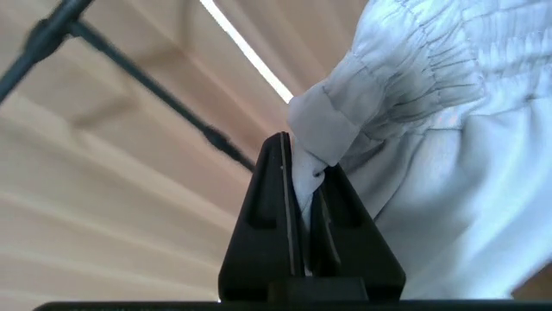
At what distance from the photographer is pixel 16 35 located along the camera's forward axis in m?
0.52

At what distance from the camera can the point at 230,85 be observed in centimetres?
73.8

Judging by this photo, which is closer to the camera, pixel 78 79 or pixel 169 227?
pixel 78 79

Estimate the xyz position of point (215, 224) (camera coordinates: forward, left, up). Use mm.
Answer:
(1031, 212, -252)

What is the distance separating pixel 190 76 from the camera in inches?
27.27

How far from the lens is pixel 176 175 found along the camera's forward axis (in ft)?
2.62

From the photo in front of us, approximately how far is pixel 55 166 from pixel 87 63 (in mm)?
278

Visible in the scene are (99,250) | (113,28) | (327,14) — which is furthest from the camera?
(99,250)

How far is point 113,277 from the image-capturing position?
1.00 m

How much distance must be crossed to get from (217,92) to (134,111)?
21.0cm

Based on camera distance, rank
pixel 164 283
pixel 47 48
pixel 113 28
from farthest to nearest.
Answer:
pixel 164 283 → pixel 113 28 → pixel 47 48

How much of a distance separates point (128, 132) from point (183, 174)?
0.621 feet

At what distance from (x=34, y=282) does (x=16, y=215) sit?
1.016ft

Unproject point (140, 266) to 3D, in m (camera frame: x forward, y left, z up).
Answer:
(1.004, 0.476, -0.399)

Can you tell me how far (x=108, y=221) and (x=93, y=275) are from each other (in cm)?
28.9

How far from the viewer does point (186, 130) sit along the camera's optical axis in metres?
0.80

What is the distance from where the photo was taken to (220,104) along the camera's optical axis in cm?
76.4

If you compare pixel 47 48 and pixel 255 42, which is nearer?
pixel 47 48

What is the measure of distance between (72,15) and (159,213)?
2.174ft

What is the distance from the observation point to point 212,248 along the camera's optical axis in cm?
108.9

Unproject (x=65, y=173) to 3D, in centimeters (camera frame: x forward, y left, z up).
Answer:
(71.3, 53.0, -4.7)

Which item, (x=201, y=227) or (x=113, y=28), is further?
(x=201, y=227)

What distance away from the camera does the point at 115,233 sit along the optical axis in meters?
0.86
